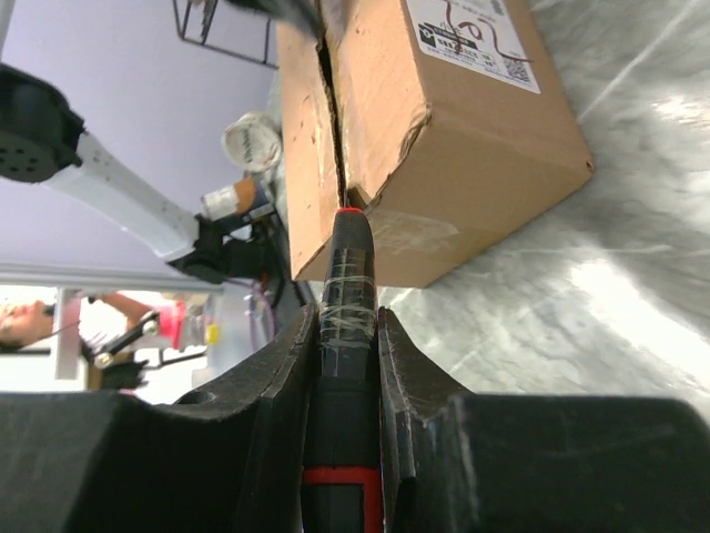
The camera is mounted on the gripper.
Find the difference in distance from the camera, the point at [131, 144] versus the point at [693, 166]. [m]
roughly 0.642 metres
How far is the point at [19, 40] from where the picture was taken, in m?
roughly 0.682 metres
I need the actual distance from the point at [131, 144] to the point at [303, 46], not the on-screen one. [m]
roughly 0.646 metres
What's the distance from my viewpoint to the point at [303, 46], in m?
roughly 0.315 metres
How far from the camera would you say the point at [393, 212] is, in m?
roughly 0.220 metres
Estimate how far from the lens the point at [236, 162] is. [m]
roughly 0.723 metres
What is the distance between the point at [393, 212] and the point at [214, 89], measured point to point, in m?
roughly 0.724 metres
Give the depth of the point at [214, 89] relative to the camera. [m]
roughly 0.810 metres
